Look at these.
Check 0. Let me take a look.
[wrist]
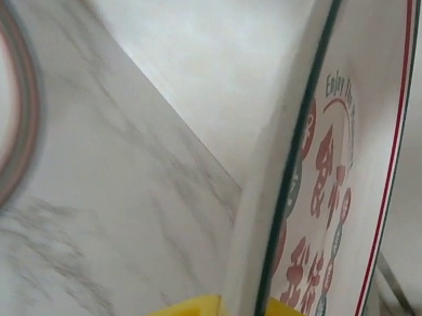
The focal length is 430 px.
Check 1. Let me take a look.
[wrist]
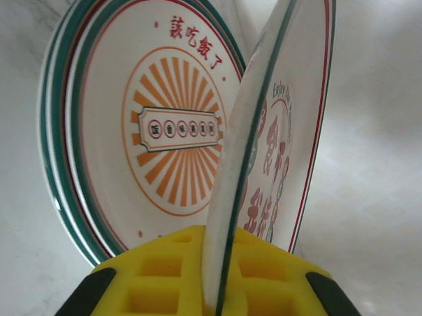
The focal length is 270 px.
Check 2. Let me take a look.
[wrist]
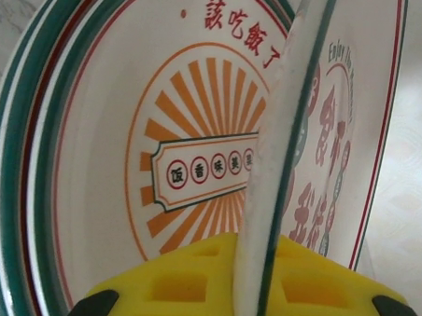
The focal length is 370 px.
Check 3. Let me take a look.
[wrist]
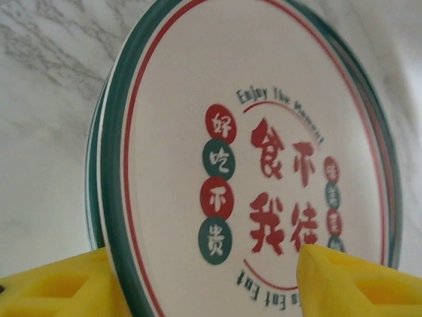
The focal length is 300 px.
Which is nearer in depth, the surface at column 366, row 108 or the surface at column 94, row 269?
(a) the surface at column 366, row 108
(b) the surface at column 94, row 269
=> b
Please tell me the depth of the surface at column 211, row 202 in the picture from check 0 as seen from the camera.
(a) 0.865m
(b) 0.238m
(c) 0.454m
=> c
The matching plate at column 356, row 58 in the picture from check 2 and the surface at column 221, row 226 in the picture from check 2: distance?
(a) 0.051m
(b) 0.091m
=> b
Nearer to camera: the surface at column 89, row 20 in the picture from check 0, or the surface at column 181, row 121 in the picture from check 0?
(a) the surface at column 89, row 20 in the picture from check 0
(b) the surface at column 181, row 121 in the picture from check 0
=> a
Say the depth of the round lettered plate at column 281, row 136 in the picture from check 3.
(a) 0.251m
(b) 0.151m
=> b
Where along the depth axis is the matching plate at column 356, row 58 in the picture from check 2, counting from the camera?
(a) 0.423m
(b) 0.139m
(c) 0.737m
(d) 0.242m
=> b
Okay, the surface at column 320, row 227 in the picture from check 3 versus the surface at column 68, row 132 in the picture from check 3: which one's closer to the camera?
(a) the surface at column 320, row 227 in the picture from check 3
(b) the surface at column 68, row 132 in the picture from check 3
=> b
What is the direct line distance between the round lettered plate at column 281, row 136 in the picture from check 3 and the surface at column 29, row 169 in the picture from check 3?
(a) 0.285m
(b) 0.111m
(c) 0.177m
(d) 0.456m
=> b
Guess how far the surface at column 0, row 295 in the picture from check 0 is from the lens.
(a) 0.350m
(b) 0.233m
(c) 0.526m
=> b
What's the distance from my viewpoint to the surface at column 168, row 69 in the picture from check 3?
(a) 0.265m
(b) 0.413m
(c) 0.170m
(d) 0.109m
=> d
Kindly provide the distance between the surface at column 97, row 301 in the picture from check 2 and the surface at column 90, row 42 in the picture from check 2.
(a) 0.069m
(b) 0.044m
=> a
